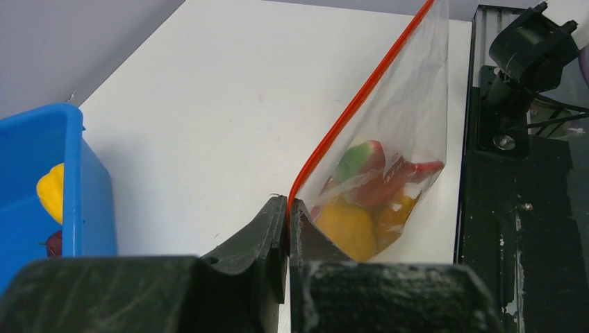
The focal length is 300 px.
Query: How far does the camera sit from the arm bases seen at 508,100?
Result: 0.448 meters.
Query: What depth would a depth sensor at the camera report for the point at 318,257?
Result: 0.076 meters.
Query: Is it the case that the point at 218,119 lies farther from the camera than the point at 80,227?
Result: Yes.
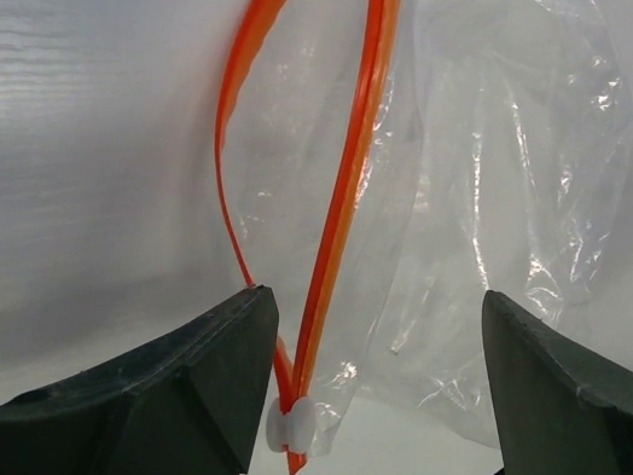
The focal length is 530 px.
Query: How far does the camera sit from the zipper seen at 358,138?
Result: 0.231 meters.
Query: What depth would a depth sensor at the camera report for the point at 529,113?
Result: 0.310 meters.
Query: Is it the case that the point at 449,40 lies farther from the camera than the point at 41,282?
Result: Yes.
